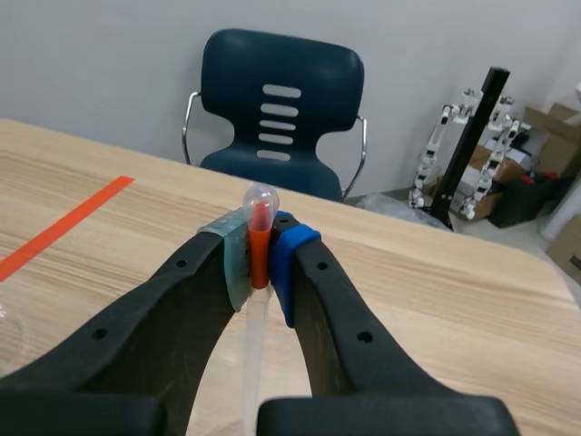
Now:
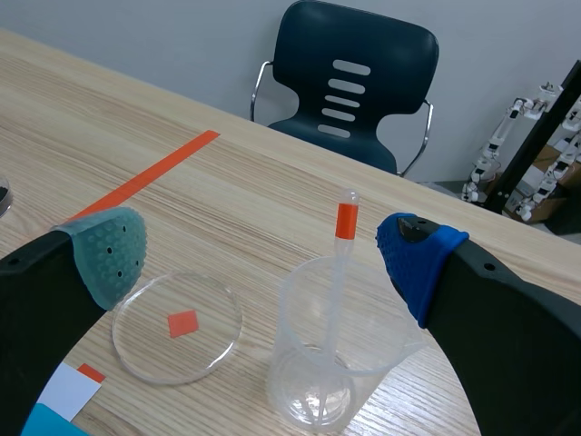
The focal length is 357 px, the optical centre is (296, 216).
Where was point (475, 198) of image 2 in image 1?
[421, 203]
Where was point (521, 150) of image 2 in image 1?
[456, 153]
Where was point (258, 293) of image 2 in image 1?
hidden
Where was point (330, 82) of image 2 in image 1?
[263, 107]
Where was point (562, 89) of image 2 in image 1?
[482, 94]
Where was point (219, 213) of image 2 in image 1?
[130, 273]
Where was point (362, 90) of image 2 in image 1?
[296, 112]
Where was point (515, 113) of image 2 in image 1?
[445, 119]
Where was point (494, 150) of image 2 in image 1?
[432, 155]
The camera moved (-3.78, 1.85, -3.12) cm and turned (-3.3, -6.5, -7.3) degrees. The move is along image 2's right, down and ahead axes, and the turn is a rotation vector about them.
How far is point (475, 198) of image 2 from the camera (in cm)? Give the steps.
Same point in image 1: (421, 203)
Lens distortion: small
Corrected for the turn = (421, 203) rotated by (3.3, 6.5, 7.3) degrees = (471, 201)
Disparity in x = 471 − 475 = -4 px, too small to triangulate
Depth by eye ≈ 164.4 cm
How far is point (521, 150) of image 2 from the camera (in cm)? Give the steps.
Same point in image 1: (456, 153)
Lens distortion: small
Corrected for the turn = (456, 153) rotated by (3.3, 6.5, 7.3) degrees = (518, 152)
Disparity in x = 518 − 521 = -3 px, too small to triangulate
Depth by eye ≈ 149.9 cm
